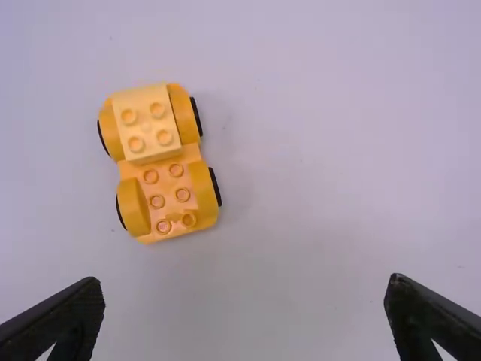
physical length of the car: 0.091 m
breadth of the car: 0.051 m
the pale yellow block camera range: 0.165 m
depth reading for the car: 0.182 m
